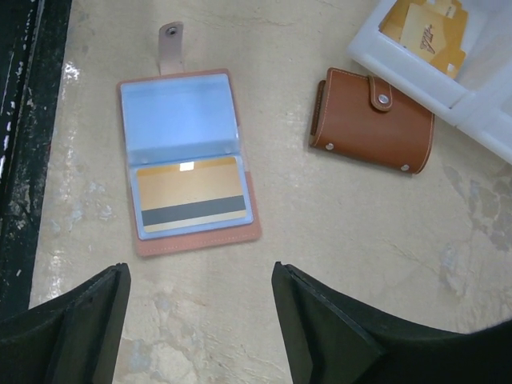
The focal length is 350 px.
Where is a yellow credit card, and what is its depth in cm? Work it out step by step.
Location: (191, 194)
Endpoints: (139, 201), (243, 185)
Apparent size = sqrt((243 - 139)**2 + (201 - 185)**2) = 105 px
Real size ~ 8.8 cm
Depth = focal length * real size / apparent size = 350 * 8.8 / 105 = 29.3 cm
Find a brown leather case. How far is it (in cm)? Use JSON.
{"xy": [373, 126], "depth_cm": 30.9}
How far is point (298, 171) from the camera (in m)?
0.314
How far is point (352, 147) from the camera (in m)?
0.308
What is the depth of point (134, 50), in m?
0.327
